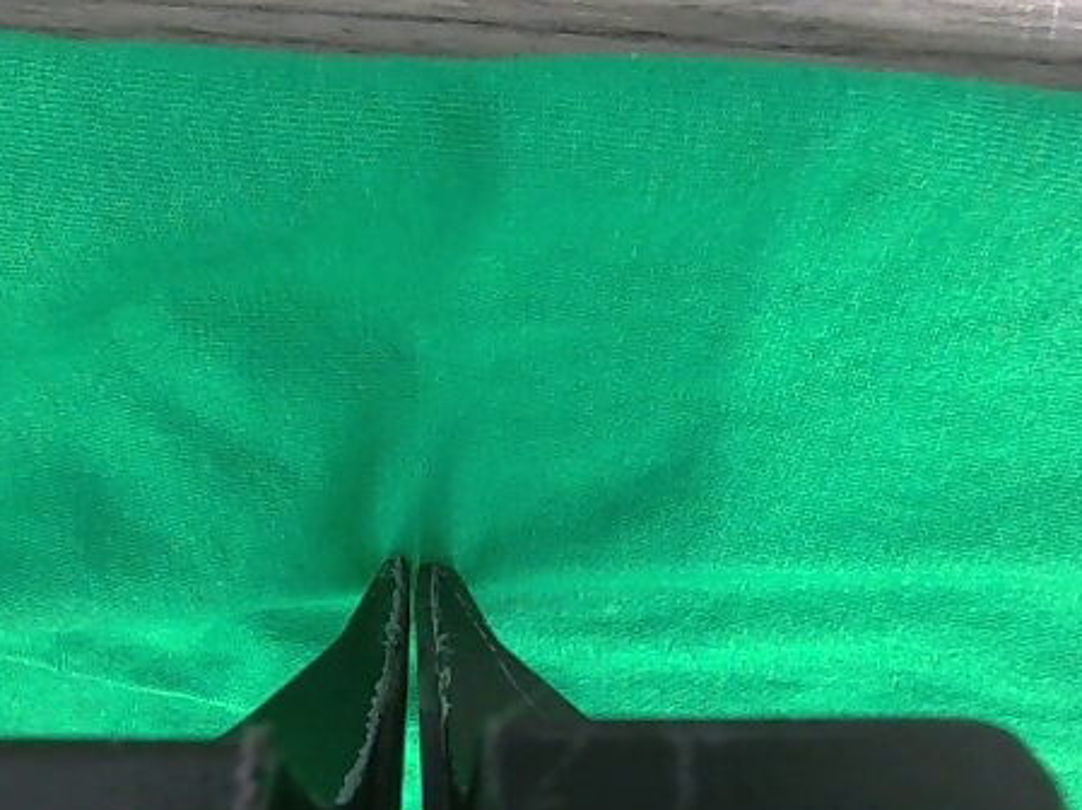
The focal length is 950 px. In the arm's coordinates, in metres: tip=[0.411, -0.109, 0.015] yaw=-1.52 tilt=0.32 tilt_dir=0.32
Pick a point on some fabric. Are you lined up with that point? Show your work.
Fabric: at (784, 384)
Where the gripper would land: (419, 578)
Gap right in the image ≈ 0.048 m
Gap up in the image ≈ 0.039 m
Image right, in the arm's axes = (cos(yaw), sin(yaw)) = (cos(-1.52), sin(-1.52)) = (0.051, -0.999)
Image up, in the arm's axes = (-sin(yaw), cos(yaw)) = (0.999, 0.051)
Move = gap right × image right + gap up × image up = 0.048 × (0.051, -0.999) + 0.039 × (0.999, 0.051) = (0.041, -0.046) m
Target = tip + move = (0.411, -0.109) + (0.041, -0.046) = (0.452, -0.155) m
Length of the move = √(0.041² + (-0.046)²) = 0.062 m
Lined up (within 0.02 m)? 0.062 ≥ 0.02, so no
